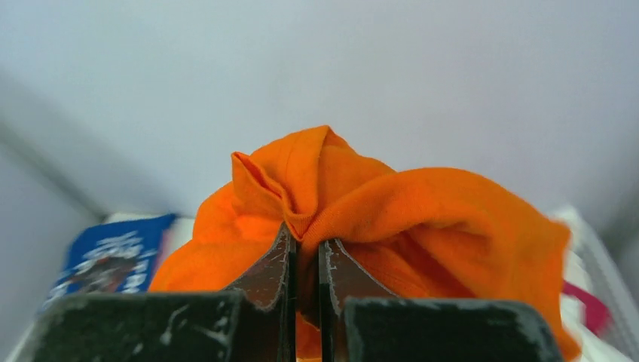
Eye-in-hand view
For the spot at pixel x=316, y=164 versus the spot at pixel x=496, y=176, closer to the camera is the spot at pixel x=316, y=164.
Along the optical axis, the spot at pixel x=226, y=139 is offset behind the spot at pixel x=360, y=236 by 45.6 centimeters.
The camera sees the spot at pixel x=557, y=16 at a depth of 32.8 centimeters.
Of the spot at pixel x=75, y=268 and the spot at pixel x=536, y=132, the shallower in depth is the spot at pixel x=536, y=132.
